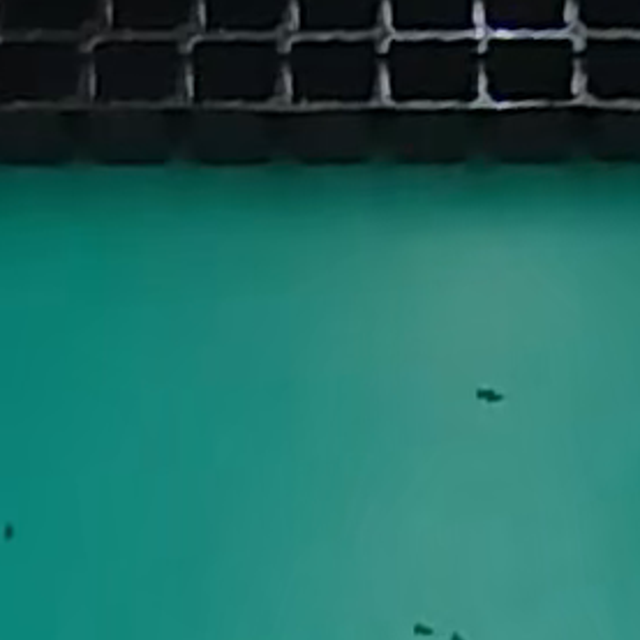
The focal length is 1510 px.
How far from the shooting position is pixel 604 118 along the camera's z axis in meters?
0.47

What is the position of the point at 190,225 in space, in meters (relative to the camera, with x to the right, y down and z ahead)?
(-0.041, -0.030, 0.485)

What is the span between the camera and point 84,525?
1.357 feet

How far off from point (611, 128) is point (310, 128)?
9.7 centimetres

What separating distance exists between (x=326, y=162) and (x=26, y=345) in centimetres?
11.2

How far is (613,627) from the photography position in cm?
38.8

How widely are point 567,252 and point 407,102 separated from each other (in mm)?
70

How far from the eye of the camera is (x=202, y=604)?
1.303 ft

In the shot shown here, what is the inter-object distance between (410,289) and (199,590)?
0.11 metres

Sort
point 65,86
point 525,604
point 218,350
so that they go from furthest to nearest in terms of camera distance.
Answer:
point 65,86, point 218,350, point 525,604

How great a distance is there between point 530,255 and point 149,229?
12.1 cm

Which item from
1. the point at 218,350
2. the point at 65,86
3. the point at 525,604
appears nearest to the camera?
the point at 525,604

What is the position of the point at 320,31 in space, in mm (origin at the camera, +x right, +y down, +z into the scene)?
(0, -96, 498)

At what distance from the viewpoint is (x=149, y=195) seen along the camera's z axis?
1.617 feet

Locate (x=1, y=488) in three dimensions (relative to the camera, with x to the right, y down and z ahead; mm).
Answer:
(-86, 45, 422)

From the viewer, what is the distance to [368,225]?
480mm

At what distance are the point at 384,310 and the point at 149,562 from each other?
10.2 centimetres

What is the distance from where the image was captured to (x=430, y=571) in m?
0.40

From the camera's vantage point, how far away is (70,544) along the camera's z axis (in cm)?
41.1

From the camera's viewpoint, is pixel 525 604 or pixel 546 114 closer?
pixel 525 604

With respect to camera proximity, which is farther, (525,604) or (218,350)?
(218,350)

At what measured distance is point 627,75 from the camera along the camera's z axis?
481mm
